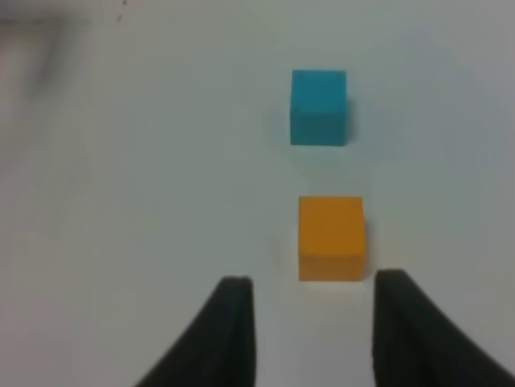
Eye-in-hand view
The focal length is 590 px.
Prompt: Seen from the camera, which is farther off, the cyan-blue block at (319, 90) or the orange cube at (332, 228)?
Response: the cyan-blue block

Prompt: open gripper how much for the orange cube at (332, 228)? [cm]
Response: 3.9 centimeters

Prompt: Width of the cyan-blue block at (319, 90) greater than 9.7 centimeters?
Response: no

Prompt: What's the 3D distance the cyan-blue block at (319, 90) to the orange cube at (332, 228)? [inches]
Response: 4.3 inches

